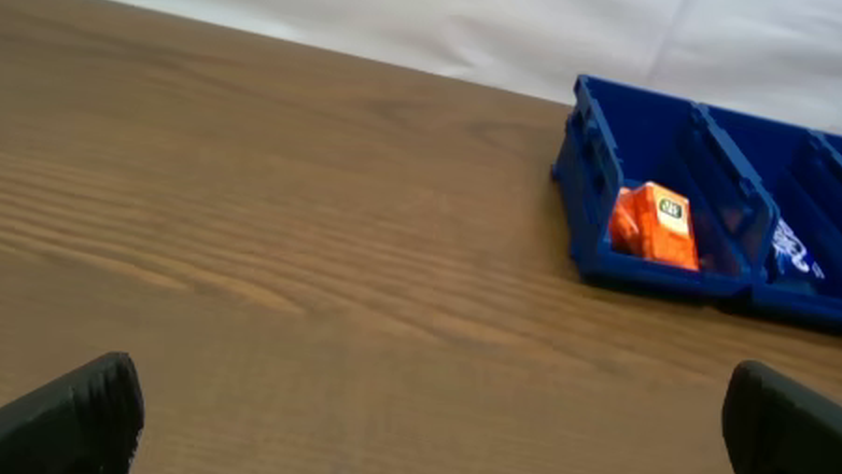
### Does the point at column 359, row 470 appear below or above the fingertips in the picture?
The point at column 359, row 470 appears below the fingertips in the picture.

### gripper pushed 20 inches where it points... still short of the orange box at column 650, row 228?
No.

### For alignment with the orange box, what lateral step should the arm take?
Something like 5.1 inches to the right.

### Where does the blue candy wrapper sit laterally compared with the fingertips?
Close to 9.3 inches to the right.

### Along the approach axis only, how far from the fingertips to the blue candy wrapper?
Estimated 10.9 inches.

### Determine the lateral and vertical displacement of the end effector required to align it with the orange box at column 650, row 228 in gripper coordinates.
Go 5.1 inches to the right and 5.1 inches down.

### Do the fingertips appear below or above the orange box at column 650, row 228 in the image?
In the image, the fingertips are below the orange box at column 650, row 228.

